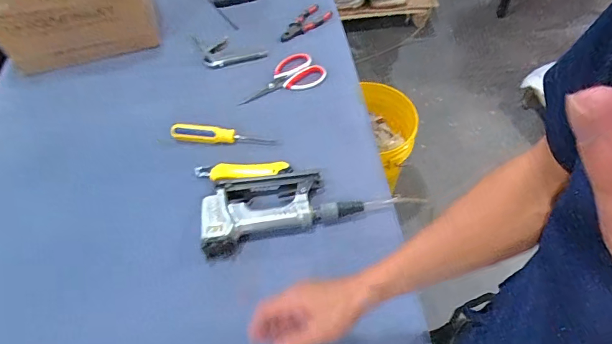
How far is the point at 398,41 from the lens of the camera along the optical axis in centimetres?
209.9

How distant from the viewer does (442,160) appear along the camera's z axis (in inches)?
70.72

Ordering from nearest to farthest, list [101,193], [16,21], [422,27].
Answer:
[101,193]
[16,21]
[422,27]

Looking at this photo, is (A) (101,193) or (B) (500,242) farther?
(A) (101,193)

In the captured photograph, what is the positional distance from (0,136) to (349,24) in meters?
1.638

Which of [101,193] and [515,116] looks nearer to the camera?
[101,193]

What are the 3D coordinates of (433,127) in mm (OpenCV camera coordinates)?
(573, -196, 1790)

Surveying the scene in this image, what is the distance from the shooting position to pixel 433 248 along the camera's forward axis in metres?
0.416

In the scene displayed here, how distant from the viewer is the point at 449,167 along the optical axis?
1806 mm

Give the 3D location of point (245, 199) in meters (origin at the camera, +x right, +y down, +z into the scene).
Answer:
(-0.100, 0.047, 0.678)

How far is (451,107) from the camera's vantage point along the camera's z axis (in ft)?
5.948

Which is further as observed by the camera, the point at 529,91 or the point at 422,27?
the point at 422,27

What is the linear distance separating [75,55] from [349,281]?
79.8 centimetres

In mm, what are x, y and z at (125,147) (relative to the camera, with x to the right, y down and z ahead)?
(-335, -44, 774)

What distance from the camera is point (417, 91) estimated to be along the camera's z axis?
6.052ft

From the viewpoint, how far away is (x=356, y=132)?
0.834 meters

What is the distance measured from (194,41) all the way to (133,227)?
468mm

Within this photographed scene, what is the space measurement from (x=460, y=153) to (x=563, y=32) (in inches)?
35.52

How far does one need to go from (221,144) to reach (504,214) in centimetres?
51.9

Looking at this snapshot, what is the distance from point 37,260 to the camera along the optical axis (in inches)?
27.46

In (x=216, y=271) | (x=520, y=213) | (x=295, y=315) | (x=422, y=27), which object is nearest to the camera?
(x=520, y=213)

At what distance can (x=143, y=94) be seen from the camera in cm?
85.5

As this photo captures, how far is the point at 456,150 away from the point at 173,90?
132.8 cm
